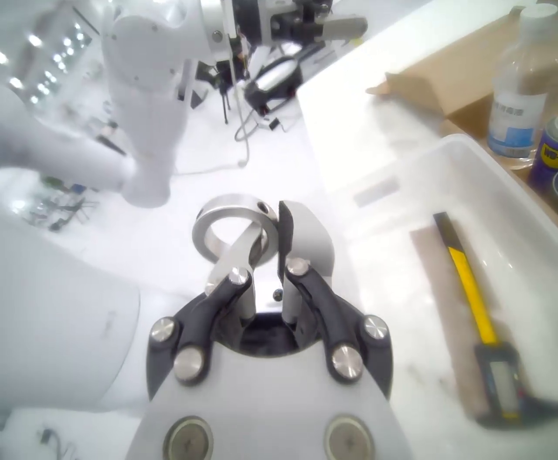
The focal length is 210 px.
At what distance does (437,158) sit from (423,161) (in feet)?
0.06

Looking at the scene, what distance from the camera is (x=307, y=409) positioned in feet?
0.16

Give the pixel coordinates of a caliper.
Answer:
[466, 270]

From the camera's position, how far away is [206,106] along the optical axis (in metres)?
4.05

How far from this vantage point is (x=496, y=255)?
22.2 cm

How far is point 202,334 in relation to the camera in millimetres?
65

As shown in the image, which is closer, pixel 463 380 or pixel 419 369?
pixel 463 380

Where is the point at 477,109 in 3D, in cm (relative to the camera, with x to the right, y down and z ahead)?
(28.9, -15.9, 26.9)

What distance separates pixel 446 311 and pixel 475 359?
0.05 meters

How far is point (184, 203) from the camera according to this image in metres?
2.62

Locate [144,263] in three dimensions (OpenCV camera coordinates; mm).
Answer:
(-1473, 478, 2377)

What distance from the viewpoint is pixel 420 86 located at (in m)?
0.29

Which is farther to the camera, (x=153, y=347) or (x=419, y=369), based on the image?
(x=419, y=369)

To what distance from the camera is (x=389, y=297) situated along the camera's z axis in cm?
26.9

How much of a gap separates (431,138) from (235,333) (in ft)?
1.43

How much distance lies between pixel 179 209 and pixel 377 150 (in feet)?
8.46

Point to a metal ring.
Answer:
(231, 203)

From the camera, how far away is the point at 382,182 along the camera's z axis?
27.6cm

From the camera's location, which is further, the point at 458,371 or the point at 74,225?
the point at 74,225
